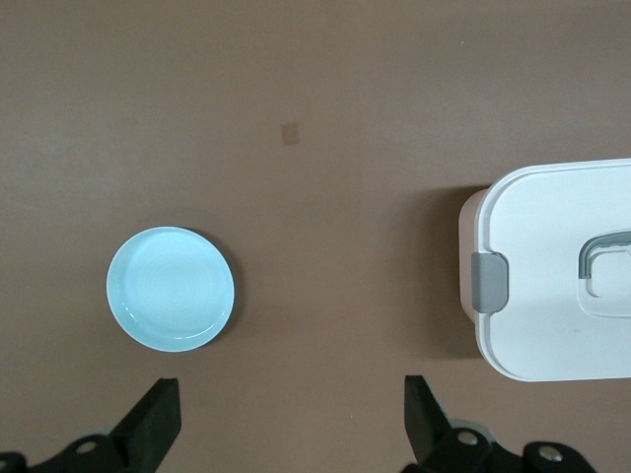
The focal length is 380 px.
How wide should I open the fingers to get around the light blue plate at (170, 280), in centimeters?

18.6

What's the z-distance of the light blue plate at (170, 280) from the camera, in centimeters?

56.3

